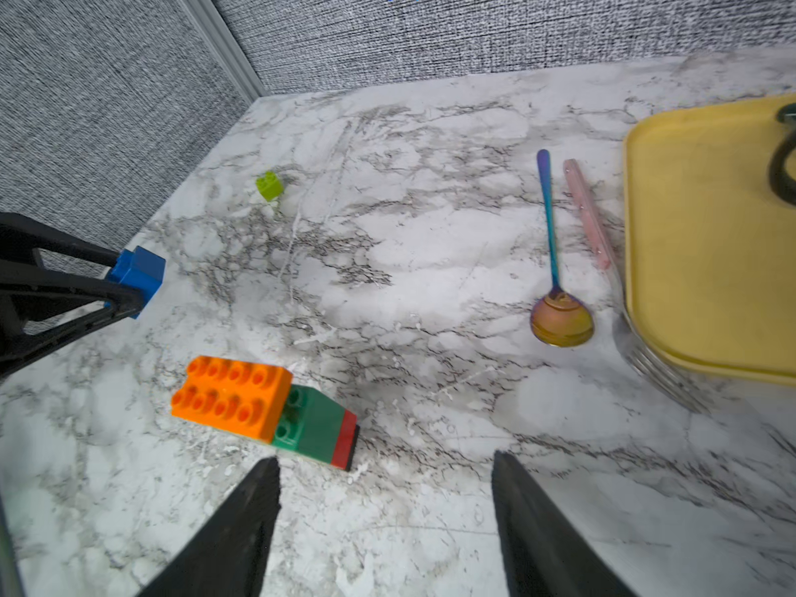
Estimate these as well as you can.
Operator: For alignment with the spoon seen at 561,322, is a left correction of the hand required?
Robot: no
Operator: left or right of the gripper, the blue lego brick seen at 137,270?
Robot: left
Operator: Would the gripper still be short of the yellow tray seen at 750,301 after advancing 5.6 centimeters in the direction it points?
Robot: yes
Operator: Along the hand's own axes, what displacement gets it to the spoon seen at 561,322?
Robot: right: 12.3 centimeters / down: 3.5 centimeters / forward: 13.7 centimeters
